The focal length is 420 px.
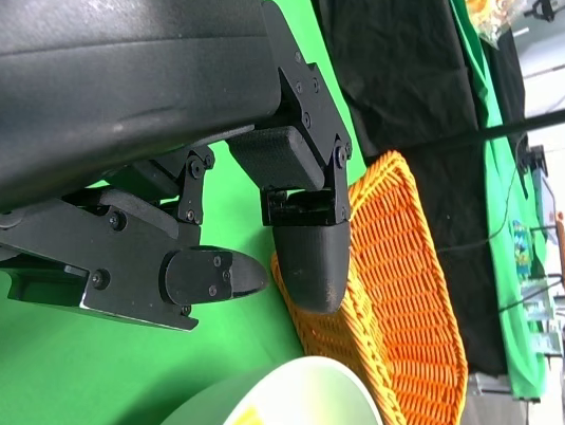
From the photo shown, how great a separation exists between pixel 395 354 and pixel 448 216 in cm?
45.9

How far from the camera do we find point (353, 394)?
25.5 centimetres

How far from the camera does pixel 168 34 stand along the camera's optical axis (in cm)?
6.5

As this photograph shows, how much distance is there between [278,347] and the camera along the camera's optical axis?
34.1 centimetres

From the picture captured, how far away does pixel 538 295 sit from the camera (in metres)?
0.897

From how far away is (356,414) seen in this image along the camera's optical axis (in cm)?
26.2

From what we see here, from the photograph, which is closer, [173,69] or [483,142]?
[173,69]

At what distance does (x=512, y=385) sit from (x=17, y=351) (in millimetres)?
1045

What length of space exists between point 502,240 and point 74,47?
3.004 ft

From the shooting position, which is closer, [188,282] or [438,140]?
[188,282]

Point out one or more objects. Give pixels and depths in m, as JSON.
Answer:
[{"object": "basket", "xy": [399, 290], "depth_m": 0.451}]

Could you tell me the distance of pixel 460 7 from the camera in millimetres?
720

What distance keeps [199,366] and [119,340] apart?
0.062 m

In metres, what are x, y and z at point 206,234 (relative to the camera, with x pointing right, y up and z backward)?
(-0.054, -0.016, -0.298)

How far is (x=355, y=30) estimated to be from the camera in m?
0.782

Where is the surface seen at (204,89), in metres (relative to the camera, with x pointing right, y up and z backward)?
(-0.013, 0.021, -0.071)

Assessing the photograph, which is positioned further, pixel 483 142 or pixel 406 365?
pixel 483 142

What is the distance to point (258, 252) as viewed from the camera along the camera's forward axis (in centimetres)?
34.1
